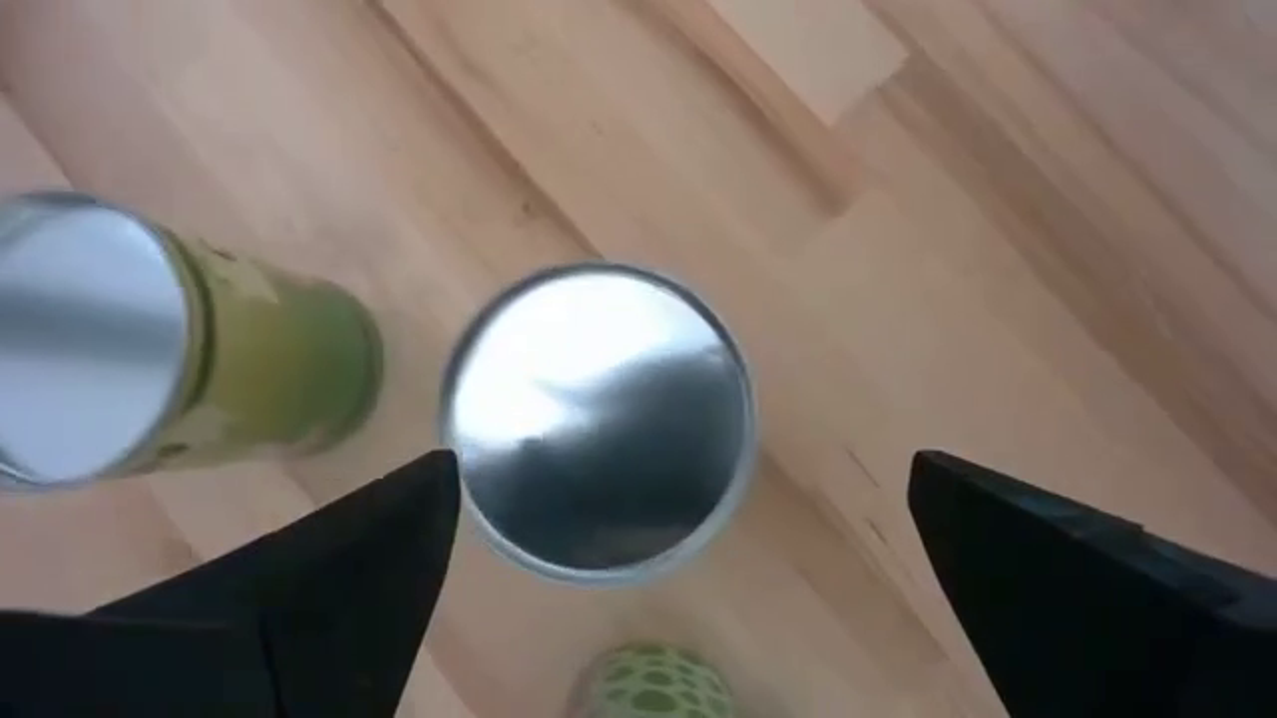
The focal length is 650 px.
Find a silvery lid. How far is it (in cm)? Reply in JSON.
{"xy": [94, 322], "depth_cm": 14.3}
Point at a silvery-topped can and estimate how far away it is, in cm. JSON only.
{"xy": [192, 359], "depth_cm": 14.3}
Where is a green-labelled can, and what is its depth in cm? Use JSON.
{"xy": [649, 681], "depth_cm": 19.1}
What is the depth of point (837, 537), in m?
0.22
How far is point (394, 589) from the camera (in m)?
0.08
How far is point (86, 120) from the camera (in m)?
0.25
